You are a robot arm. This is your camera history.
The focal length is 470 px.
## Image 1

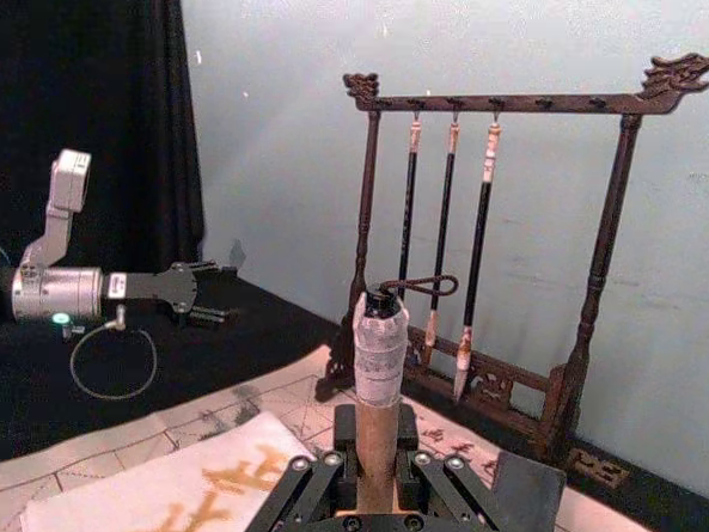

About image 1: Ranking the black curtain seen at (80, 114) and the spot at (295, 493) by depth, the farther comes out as the black curtain seen at (80, 114).
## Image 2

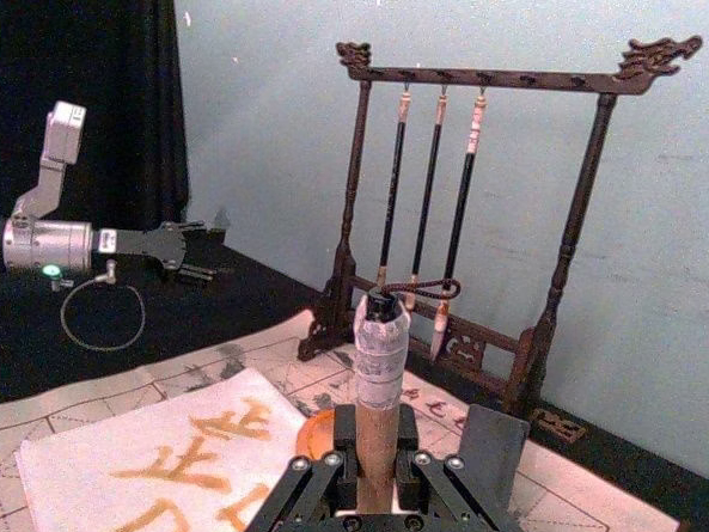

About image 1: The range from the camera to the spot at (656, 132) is 16.7in.
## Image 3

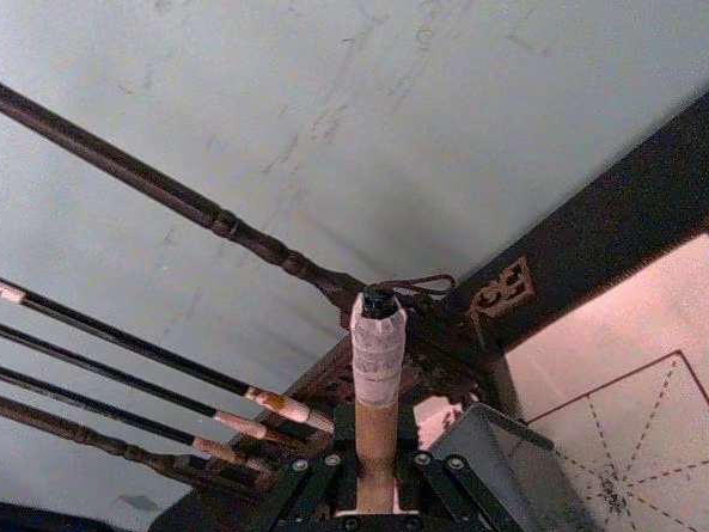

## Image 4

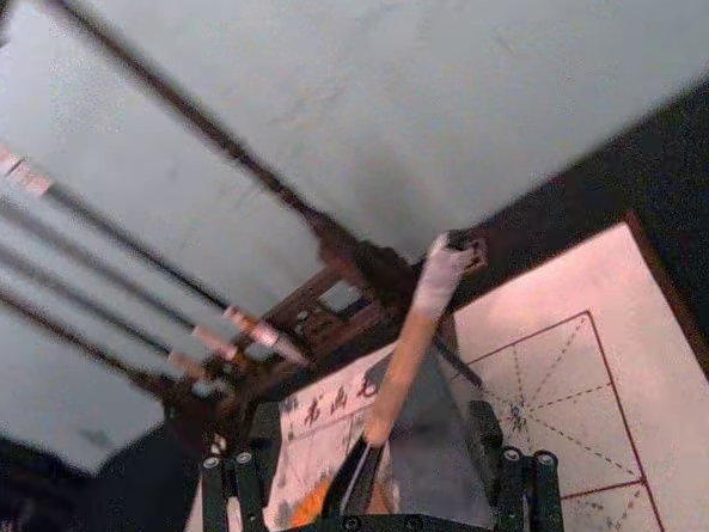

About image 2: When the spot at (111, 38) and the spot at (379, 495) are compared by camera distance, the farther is the spot at (111, 38).
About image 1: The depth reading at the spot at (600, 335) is 19.2in.
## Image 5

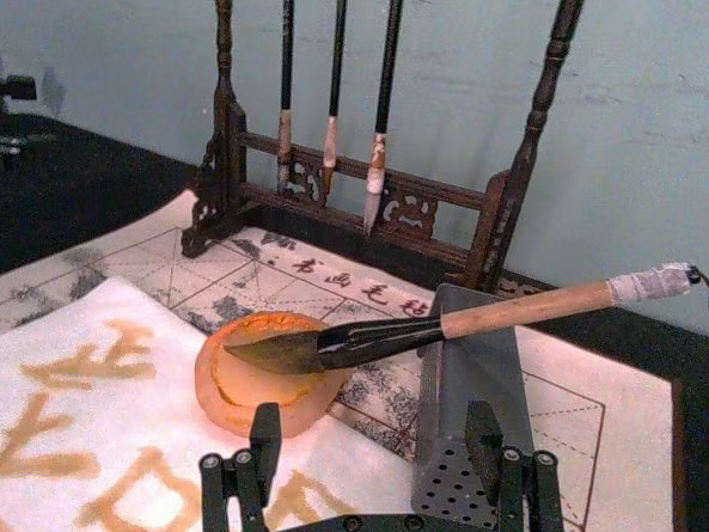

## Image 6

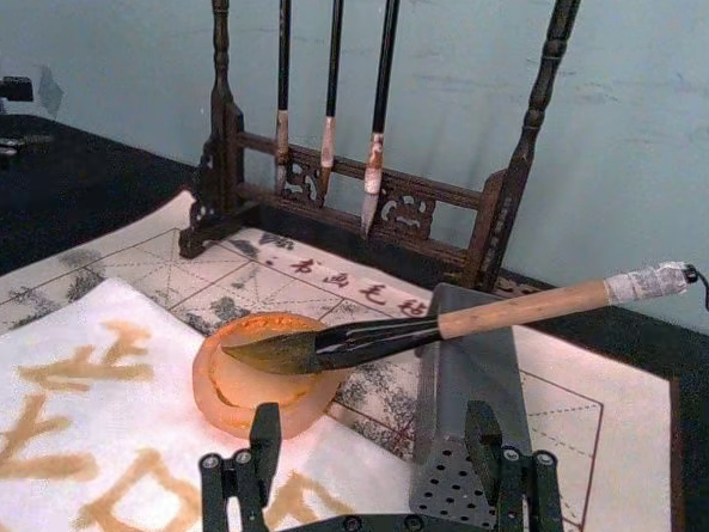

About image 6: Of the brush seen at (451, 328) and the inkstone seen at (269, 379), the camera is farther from the inkstone.
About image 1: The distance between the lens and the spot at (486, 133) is 21.6in.
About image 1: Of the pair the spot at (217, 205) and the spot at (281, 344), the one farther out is the spot at (217, 205).
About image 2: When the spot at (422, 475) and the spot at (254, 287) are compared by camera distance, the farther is the spot at (254, 287).
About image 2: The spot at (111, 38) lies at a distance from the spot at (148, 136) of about 8.0in.
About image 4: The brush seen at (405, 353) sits 8.1in from the camera.
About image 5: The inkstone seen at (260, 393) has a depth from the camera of 10.8in.
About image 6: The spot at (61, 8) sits 25.5in from the camera.
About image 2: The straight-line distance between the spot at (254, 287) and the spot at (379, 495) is 27.0in.
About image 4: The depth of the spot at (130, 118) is 15.5in.
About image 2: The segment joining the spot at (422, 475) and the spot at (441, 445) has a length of 13.6in.
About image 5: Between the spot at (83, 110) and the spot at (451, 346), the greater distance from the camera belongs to the spot at (83, 110).
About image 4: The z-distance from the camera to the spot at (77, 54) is 14.2in.
